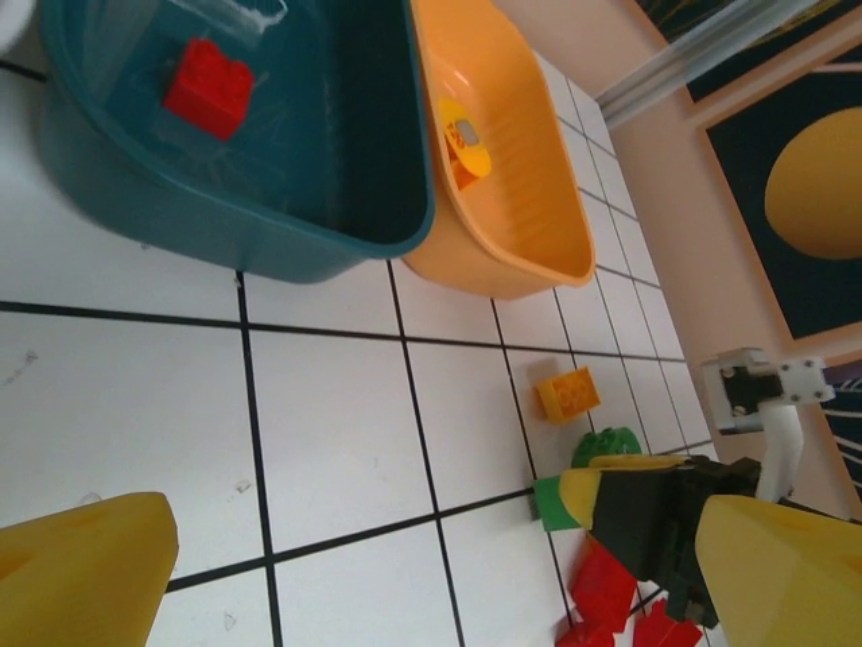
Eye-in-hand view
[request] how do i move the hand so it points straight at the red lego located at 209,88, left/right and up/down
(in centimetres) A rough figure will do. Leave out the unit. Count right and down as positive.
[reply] -10, -6
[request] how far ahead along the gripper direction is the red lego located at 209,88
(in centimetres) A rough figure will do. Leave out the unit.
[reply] 20
